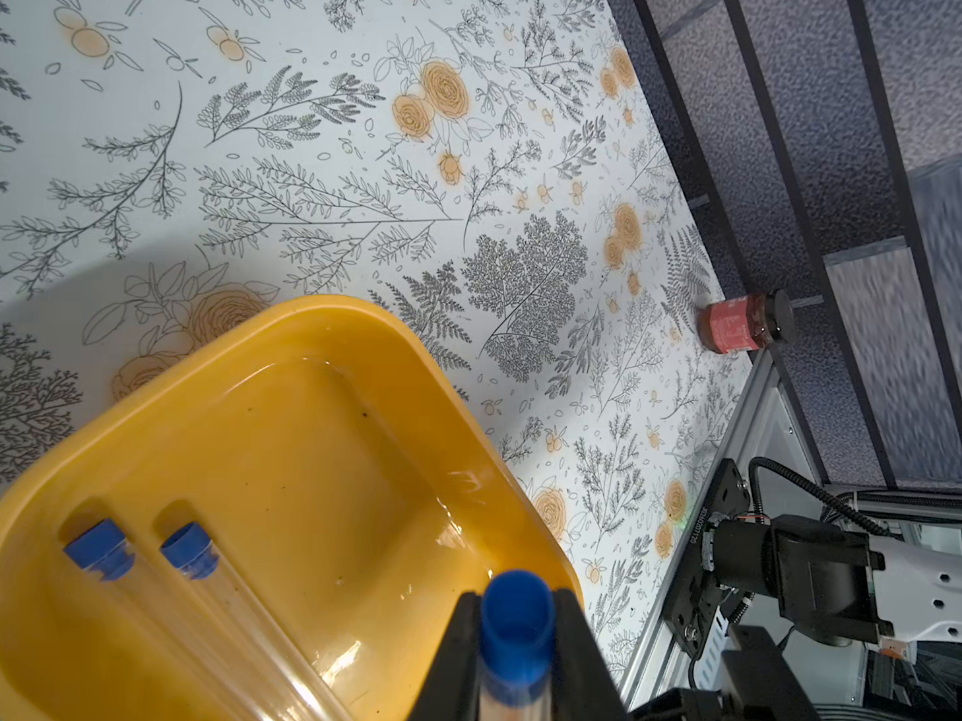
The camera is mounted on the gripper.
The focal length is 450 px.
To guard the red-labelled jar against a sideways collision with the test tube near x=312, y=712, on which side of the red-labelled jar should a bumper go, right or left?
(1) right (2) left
(2)
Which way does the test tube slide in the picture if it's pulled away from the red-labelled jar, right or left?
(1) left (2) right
(1)
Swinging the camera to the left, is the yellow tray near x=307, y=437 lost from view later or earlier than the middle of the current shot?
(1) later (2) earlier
(1)
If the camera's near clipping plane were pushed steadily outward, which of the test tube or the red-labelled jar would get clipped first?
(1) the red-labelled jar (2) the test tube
(2)
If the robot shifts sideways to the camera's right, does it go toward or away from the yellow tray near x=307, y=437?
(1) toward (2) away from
(2)
